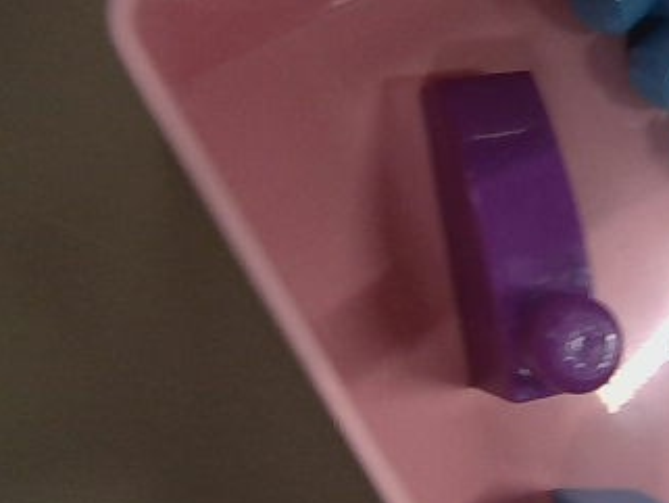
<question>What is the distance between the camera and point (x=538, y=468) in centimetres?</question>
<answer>31.3</answer>
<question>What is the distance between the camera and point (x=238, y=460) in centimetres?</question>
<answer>30.8</answer>
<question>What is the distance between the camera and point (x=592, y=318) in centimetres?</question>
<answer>26.9</answer>
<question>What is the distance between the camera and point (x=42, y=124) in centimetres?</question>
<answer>30.4</answer>
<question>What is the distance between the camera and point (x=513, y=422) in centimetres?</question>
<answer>31.2</answer>
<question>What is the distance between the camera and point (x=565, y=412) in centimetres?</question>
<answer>31.4</answer>
